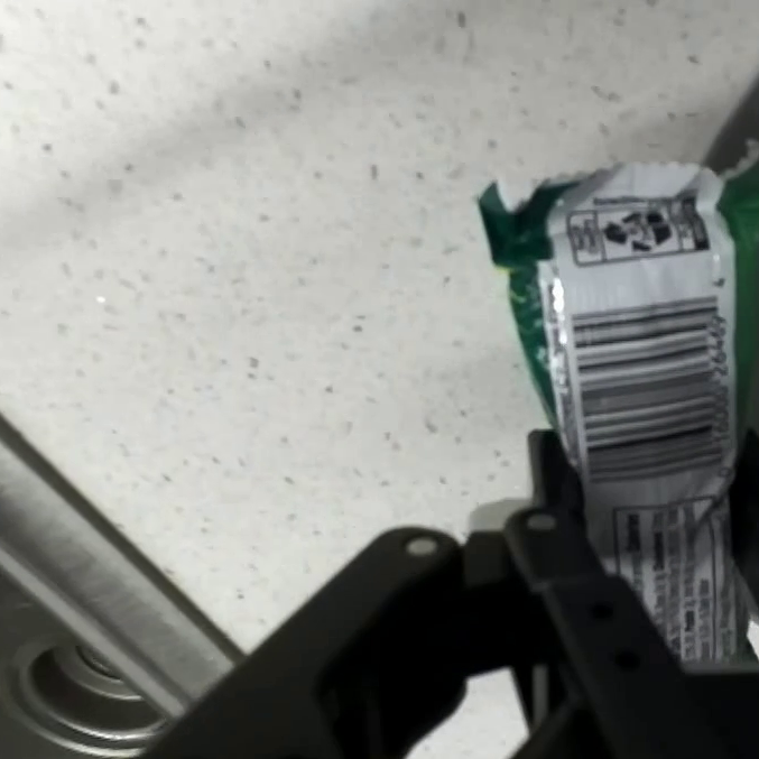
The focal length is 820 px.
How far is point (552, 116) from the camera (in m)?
0.190
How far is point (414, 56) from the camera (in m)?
0.183
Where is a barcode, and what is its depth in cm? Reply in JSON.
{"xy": [649, 349], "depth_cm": 14.1}
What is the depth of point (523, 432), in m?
0.239
